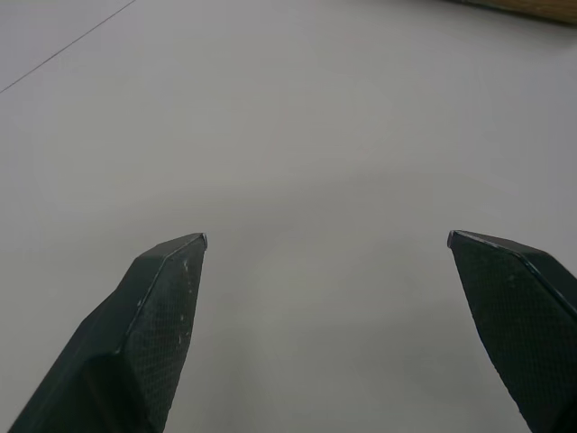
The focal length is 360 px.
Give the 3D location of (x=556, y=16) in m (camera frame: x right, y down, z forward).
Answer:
(0.130, -0.098, 0.170)

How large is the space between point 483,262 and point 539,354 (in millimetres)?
24

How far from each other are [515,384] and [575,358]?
18mm

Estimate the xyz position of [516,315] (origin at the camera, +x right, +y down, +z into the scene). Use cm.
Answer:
(4.7, 2.0, 7.2)

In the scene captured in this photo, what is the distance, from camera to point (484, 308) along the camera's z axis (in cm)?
8.4

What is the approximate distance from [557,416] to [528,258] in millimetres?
28

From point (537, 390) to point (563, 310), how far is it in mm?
18

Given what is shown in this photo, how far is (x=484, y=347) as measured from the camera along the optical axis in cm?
8.1

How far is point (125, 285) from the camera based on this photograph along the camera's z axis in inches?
2.58

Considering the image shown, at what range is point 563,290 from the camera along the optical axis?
6.2cm

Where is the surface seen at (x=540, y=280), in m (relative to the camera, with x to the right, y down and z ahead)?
(0.047, 0.012, 0.065)

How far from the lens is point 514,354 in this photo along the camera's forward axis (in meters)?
0.072

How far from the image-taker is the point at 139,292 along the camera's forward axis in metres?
0.063

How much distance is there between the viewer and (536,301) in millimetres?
66

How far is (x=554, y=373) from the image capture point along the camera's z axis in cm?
6.2

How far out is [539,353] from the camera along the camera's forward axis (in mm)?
65
